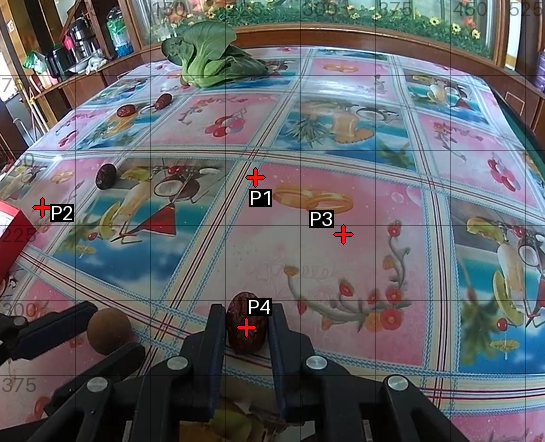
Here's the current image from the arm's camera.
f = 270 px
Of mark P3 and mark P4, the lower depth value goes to mark P4.
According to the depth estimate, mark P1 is 19.8 cm from the camera.
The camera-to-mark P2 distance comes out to 21.4 cm.
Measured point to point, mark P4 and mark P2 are 27.0 cm apart.
